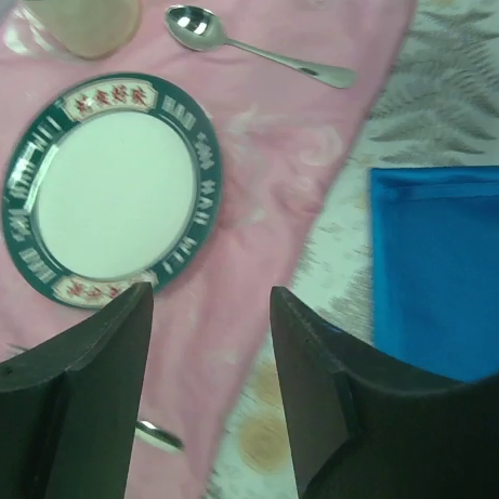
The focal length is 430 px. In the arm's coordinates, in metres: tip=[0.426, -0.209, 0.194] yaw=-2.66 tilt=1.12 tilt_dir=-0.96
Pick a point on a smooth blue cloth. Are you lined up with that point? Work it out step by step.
Smooth blue cloth: at (471, 239)
Going straight down, the gripper lands at: (272, 318)
Error right in the image ≈ 0.136 m
Error up in the image ≈ 0.050 m
Image right, in the arm's axes = (cos(yaw), sin(yaw)) = (cos(-2.66), sin(-2.66)) = (-0.886, -0.463)
Image up, in the arm's axes = (-sin(yaw), cos(yaw)) = (0.463, -0.886)
Move = error right * image right + error up * image up = 0.136 * (-0.886, -0.463) + 0.050 * (0.463, -0.886) = (-0.097, -0.107) m
Target = tip + move = (0.426, -0.209) + (-0.097, -0.107) = (0.329, -0.316) m
Length of the move = sqrt((-0.097)^2 + (-0.107)^2) = 0.144 m
Lined up (within 0.02 m)? 0.144 >= 0.02, so no
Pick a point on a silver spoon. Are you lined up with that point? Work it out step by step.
Silver spoon: at (196, 27)
Going straight down, the gripper lands at: (272, 318)
Error right in the image ≈ -0.054 m
Error up in the image ≈ 0.239 m
Image right, in the arm's axes = (cos(yaw), sin(yaw)) = (cos(-2.66), sin(-2.66)) = (-0.886, -0.463)
Image up, in the arm's axes = (-sin(yaw), cos(yaw)) = (0.463, -0.886)
Move = error right * image right + error up * image up = -0.054 * (-0.886, -0.463) + 0.239 * (0.463, -0.886) = (0.159, -0.187) m
Target = tip + move = (0.426, -0.209) + (0.159, -0.187) = (0.585, -0.396) m
Length of the move = sqrt(0.159^2 + (-0.187)^2) = 0.245 m
Lined up (within 0.02 m)? 0.245 >= 0.02, so no
